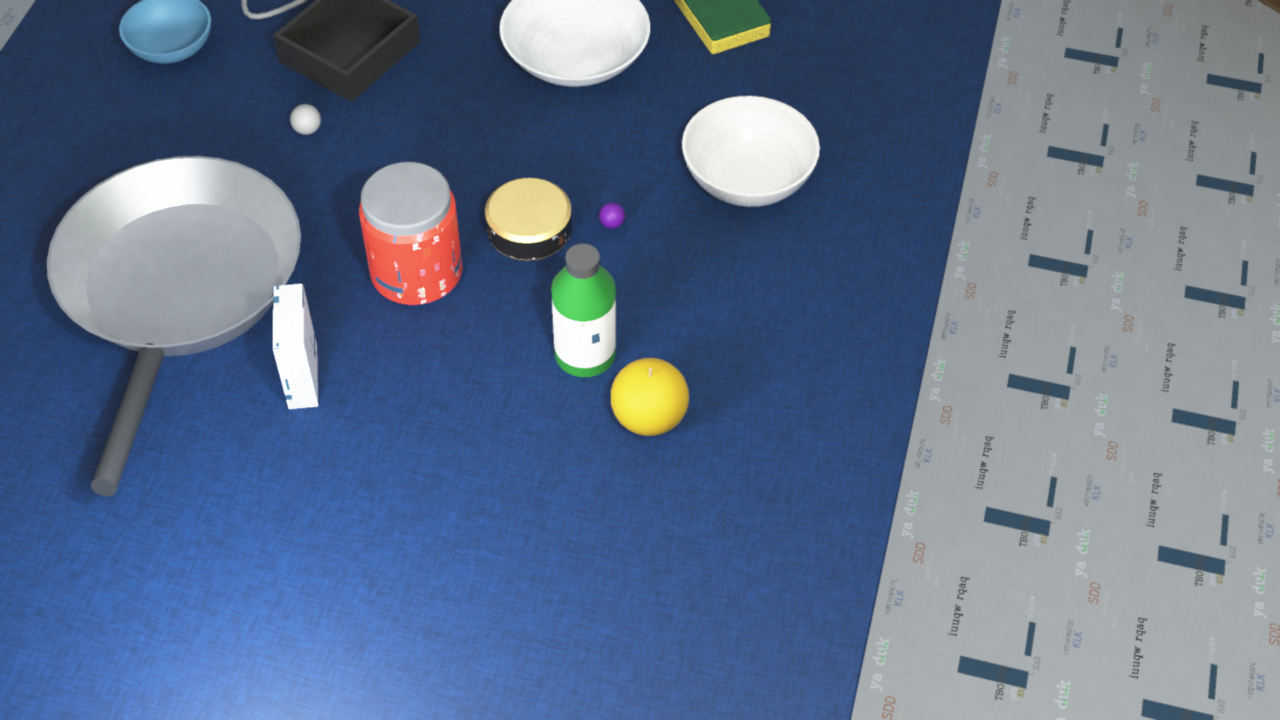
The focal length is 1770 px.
Q1. Relative to the camera, is the can @ column 528, row 218 farther off than pixel column 1046, row 457? Answer yes or no.
A1. No

Q2. Less than 0.9 m between the lens and pixel column 295, row 297? Answer yes or no.
A2. No

Q3. Estimate the distance between the camera and the bottle @ column 584, row 314. [metres] Roughly is fine.
A3. Approximately 1.6 m

Q4. Distance of the can @ column 528, row 218 relative to the tray @ column 347, row 42 (metres)? Roughly is fine.
A4. Approximately 0.4 m

Q5. What's the z-distance of the bowl @ column 574, row 38 from the camera (metres)? Roughly is fine.
A5. Approximately 1.9 m

Q6. What's the distance to the tray @ column 347, row 42 from the camera position (metres)? Roughly is fine.
A6. Approximately 1.9 m

Q7. Who's farther from the camera here, pixel column 1114, row 118 or pixel column 574, row 452?
A7. Pixel column 1114, row 118

Q8. Give me the direct distance from the bottle @ column 584, row 314 to pixel column 1046, row 457. [metres] Roughly is fine.
A8. Approximately 1.2 m

